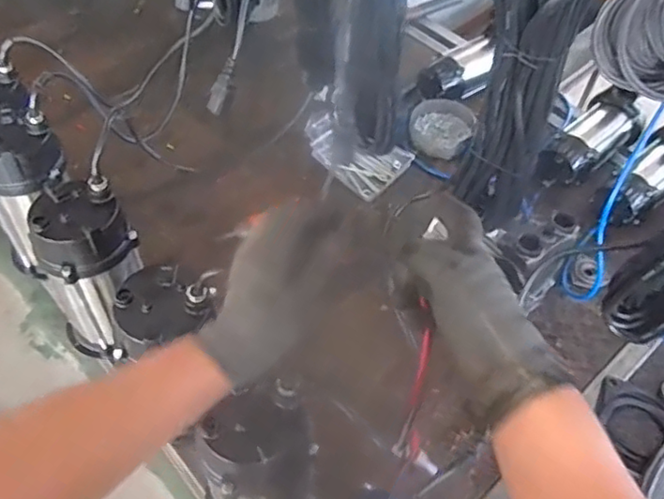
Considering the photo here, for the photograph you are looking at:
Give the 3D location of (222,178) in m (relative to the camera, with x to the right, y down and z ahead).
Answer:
(-0.208, -0.135, 1.161)

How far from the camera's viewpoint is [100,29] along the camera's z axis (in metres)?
1.491

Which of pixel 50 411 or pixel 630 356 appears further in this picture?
pixel 630 356

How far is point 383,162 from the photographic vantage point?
47.19 inches

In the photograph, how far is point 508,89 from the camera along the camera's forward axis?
54.0 cm

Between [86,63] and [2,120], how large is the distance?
60.6 cm

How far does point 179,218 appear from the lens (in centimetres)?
111.1

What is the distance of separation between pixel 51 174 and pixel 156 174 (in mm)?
264

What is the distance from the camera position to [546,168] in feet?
3.915

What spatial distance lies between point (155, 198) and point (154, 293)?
0.453m

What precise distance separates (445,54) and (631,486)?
3.688ft

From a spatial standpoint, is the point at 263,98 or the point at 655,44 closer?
the point at 655,44

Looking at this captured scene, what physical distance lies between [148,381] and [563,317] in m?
0.808

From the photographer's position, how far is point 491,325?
394 millimetres

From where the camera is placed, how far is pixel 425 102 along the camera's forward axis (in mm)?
1301

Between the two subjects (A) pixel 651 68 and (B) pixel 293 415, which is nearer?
(A) pixel 651 68

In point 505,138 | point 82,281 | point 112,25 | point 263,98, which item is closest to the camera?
point 505,138

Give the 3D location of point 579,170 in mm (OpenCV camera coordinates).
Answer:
(475, -152, 1171)

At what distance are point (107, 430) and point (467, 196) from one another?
41.9 cm

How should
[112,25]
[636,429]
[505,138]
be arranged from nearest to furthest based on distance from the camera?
[505,138], [636,429], [112,25]

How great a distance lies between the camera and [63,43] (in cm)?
142.5

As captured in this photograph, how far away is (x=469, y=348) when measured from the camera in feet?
1.302

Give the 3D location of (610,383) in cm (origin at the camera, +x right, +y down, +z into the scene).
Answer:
(43.2, 20.8, 94.7)
